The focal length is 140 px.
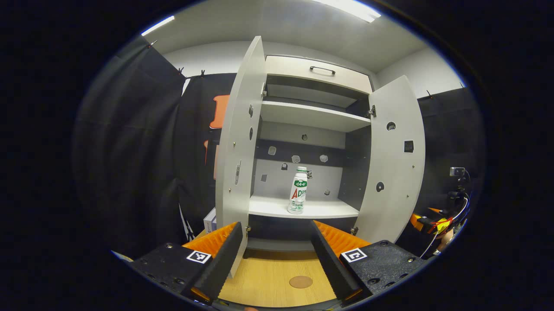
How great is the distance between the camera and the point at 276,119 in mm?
699

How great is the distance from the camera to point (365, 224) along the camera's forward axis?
386mm

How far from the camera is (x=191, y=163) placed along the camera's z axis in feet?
2.761

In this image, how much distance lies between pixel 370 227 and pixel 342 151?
0.508m

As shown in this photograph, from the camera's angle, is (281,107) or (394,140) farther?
(281,107)

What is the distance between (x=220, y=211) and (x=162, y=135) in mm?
850

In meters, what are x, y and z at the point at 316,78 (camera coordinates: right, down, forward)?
(0.170, -0.380, 0.485)

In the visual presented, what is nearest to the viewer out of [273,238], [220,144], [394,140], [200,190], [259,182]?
[220,144]

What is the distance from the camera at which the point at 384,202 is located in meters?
0.327

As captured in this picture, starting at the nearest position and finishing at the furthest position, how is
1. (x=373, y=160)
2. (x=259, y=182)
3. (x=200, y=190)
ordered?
(x=373, y=160) → (x=259, y=182) → (x=200, y=190)

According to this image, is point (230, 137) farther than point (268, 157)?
No

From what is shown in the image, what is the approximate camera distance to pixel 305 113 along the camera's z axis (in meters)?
0.544

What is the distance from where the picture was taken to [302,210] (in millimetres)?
475

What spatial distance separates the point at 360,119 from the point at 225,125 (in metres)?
0.519

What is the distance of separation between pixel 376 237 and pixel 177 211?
115.5cm

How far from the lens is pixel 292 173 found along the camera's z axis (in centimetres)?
73.4

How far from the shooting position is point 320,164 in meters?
0.737

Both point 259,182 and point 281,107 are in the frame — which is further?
point 259,182

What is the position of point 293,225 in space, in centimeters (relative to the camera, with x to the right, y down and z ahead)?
(9.3, 42.9, 67.4)

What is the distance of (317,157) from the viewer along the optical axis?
738 millimetres

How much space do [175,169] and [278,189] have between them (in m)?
0.726

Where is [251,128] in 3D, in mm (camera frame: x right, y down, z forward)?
(-67, -90, 362)

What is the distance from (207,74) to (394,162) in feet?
4.679
